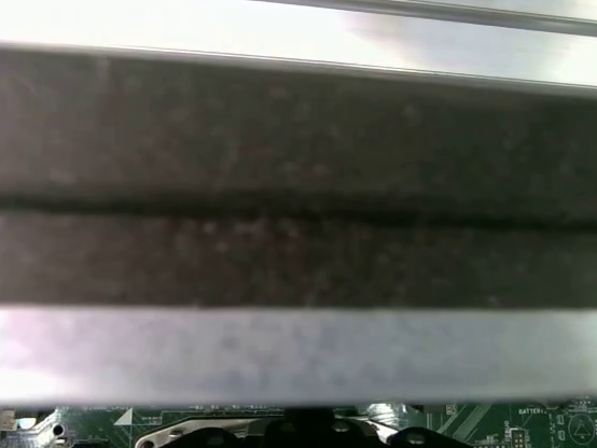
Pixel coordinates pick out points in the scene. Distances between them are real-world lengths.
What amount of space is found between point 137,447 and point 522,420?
15.5 centimetres

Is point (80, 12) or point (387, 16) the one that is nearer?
point (80, 12)

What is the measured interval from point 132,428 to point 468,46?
0.244 meters

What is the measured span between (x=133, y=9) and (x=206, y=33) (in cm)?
3.7

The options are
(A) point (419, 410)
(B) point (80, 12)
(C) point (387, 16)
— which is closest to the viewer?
(A) point (419, 410)

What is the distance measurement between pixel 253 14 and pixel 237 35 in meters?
0.014

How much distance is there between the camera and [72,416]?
152 millimetres

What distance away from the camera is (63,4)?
0.198m

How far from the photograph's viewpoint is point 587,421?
18.5 cm

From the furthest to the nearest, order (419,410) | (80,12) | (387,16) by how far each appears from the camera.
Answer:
(387,16) → (80,12) → (419,410)

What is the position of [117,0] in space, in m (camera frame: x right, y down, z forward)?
(-0.088, -0.109, 0.203)

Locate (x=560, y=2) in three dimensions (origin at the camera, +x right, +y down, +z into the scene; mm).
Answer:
(150, -127, 246)

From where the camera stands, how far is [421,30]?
0.753 feet

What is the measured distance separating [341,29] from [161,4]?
0.301 feet

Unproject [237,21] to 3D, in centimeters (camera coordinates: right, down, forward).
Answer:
(-3.1, -10.2, 21.2)

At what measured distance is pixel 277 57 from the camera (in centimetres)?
21.3

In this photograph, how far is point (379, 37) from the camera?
22.5 centimetres

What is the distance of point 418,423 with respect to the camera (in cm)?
17.4

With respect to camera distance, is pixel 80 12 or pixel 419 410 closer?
pixel 419 410

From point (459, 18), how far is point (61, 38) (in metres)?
0.206

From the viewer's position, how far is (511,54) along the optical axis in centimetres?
23.8

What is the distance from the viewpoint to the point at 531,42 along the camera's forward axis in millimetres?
241
